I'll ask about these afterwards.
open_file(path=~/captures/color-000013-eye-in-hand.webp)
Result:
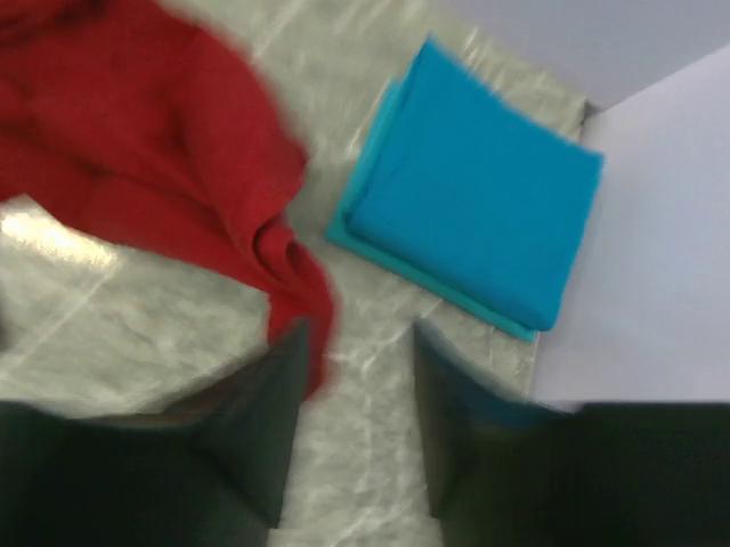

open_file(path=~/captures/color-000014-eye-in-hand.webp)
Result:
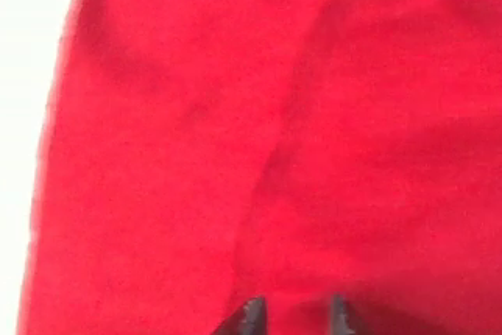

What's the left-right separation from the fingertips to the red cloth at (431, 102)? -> The lateral offset of the red cloth at (431, 102) from the gripper fingertips is 36 mm to the right.
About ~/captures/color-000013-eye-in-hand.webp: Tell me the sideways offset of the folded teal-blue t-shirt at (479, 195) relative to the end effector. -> The TCP must translate sideways to align with the folded teal-blue t-shirt at (479, 195), by 104 mm to the right.
